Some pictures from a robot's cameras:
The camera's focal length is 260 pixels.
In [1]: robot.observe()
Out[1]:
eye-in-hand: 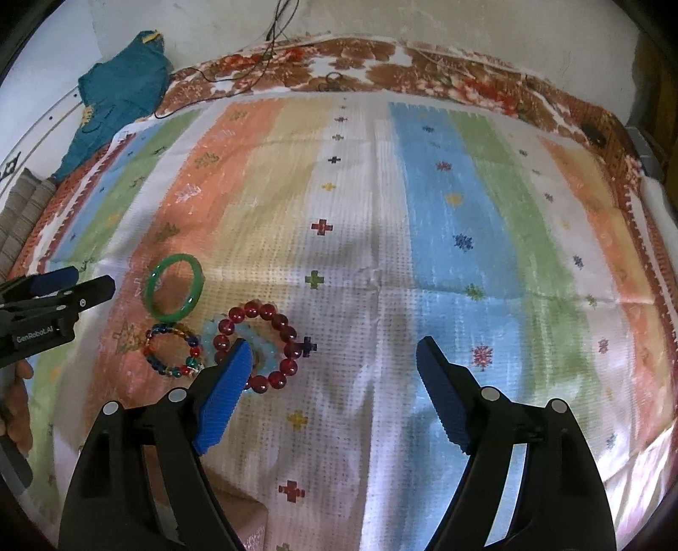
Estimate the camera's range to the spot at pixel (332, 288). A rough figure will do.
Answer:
22 centimetres
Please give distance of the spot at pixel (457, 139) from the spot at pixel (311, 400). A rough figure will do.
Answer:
41 centimetres
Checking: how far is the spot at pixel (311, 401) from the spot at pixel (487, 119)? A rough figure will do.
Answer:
57 centimetres
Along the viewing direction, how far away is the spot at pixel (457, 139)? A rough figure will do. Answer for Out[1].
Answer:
34 centimetres
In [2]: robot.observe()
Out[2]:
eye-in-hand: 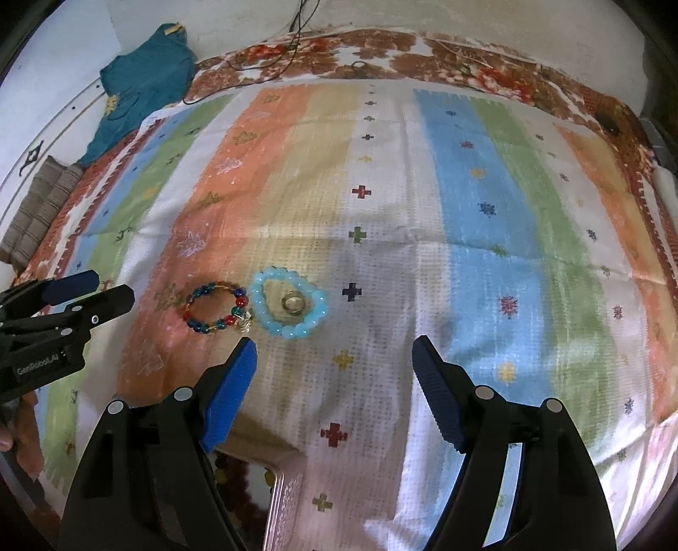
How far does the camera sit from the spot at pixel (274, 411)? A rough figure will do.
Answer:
18 centimetres
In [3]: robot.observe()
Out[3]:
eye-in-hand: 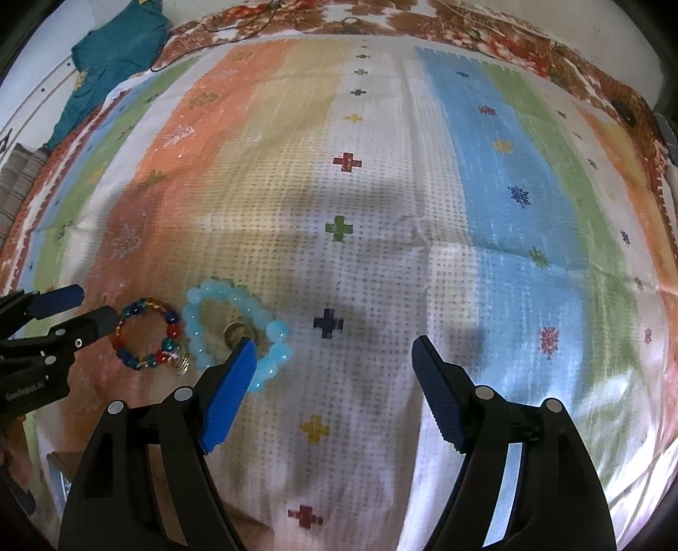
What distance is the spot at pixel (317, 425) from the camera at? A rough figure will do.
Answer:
12 centimetres
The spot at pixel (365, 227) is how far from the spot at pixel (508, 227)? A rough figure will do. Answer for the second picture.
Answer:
16 centimetres
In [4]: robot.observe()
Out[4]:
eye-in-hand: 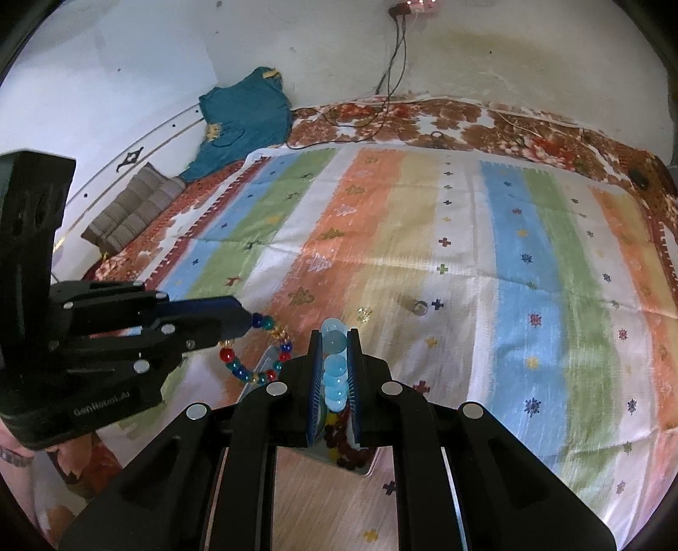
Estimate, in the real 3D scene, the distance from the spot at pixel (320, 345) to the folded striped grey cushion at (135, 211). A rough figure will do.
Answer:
88 centimetres
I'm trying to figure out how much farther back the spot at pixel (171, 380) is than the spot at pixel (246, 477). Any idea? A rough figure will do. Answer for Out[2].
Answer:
5 centimetres
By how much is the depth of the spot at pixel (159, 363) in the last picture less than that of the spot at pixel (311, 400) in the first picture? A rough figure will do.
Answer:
9 centimetres
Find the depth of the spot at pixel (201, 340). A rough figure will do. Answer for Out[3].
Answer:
14 centimetres
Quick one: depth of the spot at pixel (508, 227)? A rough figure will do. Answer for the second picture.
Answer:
24 centimetres
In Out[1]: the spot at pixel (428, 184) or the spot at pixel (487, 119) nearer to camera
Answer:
the spot at pixel (428, 184)
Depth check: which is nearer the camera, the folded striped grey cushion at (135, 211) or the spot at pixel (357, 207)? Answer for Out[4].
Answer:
the spot at pixel (357, 207)
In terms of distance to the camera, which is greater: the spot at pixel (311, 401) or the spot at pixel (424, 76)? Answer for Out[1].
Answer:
the spot at pixel (424, 76)
